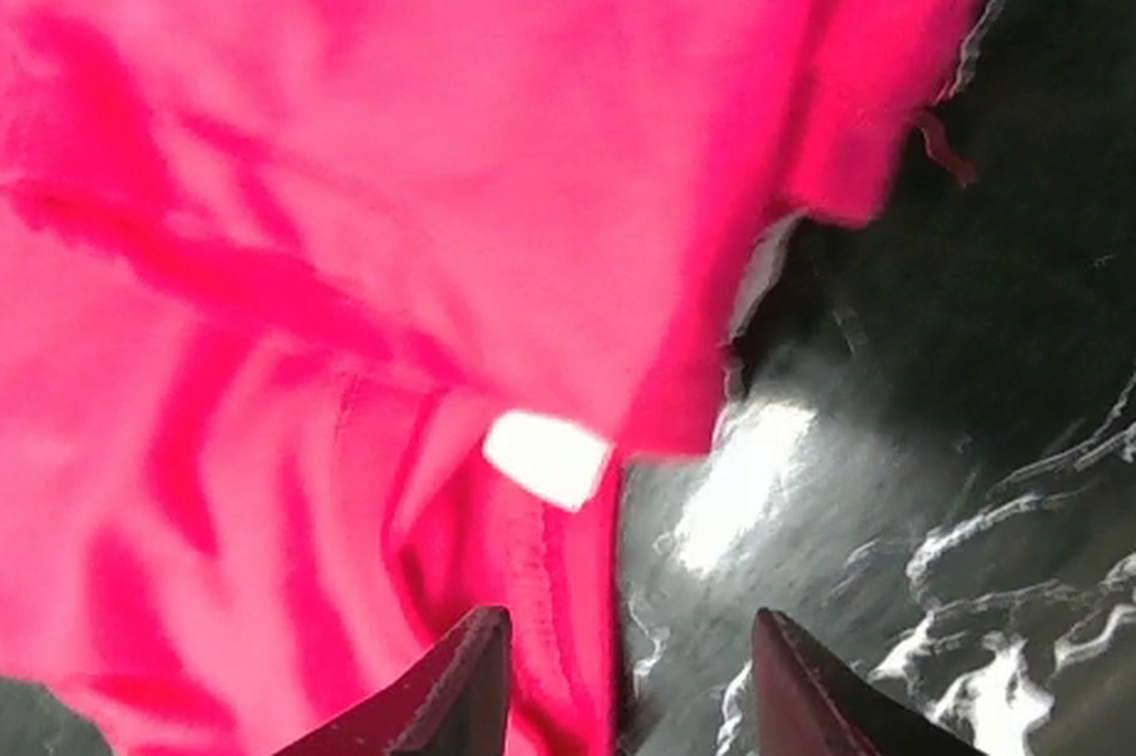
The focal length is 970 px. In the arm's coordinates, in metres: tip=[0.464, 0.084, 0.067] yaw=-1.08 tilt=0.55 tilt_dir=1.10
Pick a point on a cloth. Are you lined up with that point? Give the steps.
Cloth: pixel (245, 198)
Where the gripper would land: (726, 485)
Offset right in the image ≈ -0.096 m
Offset up in the image ≈ 0.057 m
Image right, in the arm's axes = (cos(yaw), sin(yaw)) = (cos(-1.08), sin(-1.08)) = (0.471, -0.882)
Image up, in the arm's axes = (-sin(yaw), cos(yaw)) = (0.882, 0.471)
Move = offset right · image right + offset up · image up = -0.096 · (0.471, -0.882) + 0.057 · (0.882, 0.471) = (0.005, 0.112) m
Goal = tip + move = (0.464, 0.084) + (0.005, 0.112) = (0.469, 0.196) m
Length of the move = √(0.005² + 0.112²) = 0.112 m
Lined up (within 0.02 m)? 0.112 ≥ 0.02, so no
